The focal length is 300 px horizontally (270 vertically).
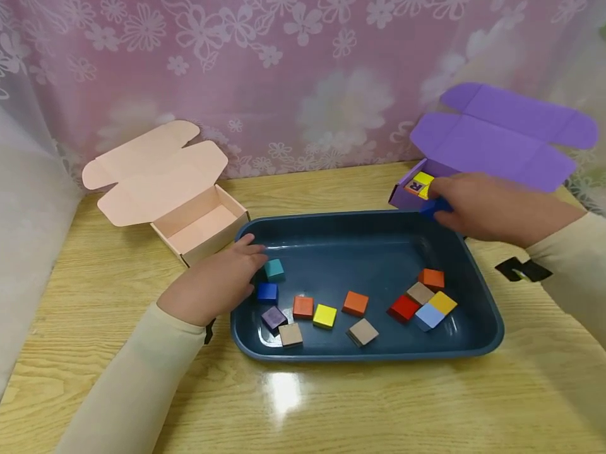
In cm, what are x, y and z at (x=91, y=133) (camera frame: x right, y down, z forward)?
(-38.1, -18.8, 50.4)

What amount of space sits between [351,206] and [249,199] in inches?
8.14

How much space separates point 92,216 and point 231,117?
0.365 metres

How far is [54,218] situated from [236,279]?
16.78 inches

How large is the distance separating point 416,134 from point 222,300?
1.650ft

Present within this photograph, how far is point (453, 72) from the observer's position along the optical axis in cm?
54.9

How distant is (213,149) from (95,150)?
0.735 feet

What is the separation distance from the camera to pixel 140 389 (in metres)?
0.296

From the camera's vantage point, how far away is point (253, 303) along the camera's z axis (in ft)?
1.569

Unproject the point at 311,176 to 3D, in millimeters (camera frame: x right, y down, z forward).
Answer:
(18, -125, 675)

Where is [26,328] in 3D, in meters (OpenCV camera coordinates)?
(-0.442, 0.180, 0.434)

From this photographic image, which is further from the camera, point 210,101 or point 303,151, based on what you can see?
point 303,151

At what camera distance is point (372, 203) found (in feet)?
2.056

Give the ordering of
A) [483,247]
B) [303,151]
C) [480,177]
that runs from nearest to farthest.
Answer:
[480,177], [483,247], [303,151]

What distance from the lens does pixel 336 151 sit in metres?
0.642

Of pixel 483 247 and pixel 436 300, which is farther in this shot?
pixel 483 247

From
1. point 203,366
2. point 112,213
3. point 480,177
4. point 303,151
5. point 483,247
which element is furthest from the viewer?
point 303,151

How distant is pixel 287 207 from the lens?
2.021ft

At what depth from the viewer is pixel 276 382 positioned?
42.2cm

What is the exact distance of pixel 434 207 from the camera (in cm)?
45.4

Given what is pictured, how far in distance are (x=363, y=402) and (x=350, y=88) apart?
21.08 inches

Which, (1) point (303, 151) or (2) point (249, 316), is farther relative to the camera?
(1) point (303, 151)

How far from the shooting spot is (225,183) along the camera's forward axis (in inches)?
25.69
